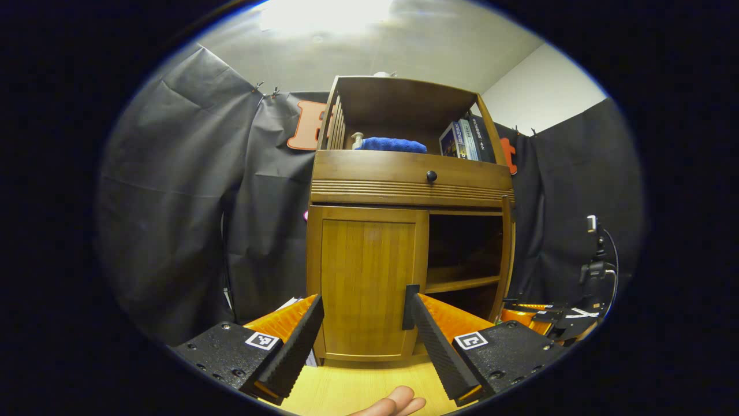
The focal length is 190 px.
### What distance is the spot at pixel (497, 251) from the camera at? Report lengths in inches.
17.5 in.

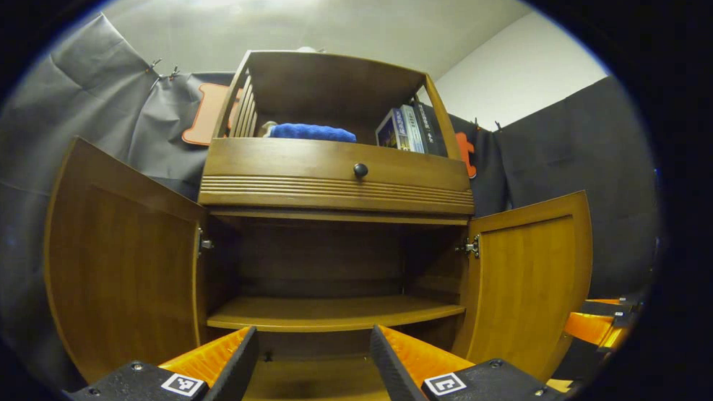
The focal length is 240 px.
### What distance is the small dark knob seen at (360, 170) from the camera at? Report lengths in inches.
15.2 in.

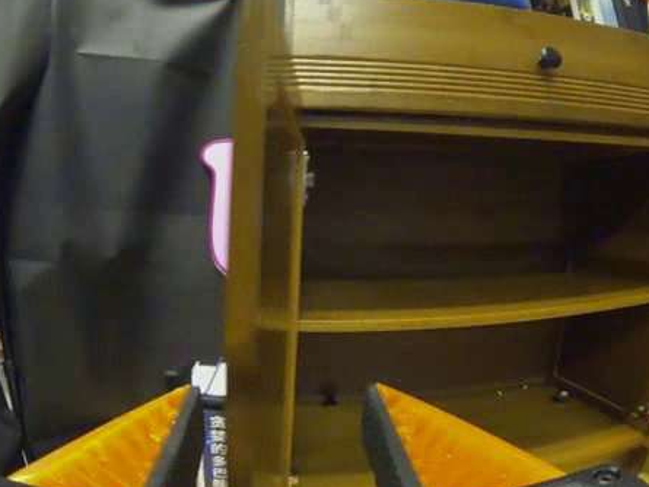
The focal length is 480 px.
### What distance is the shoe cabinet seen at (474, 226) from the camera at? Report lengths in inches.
31.5 in.

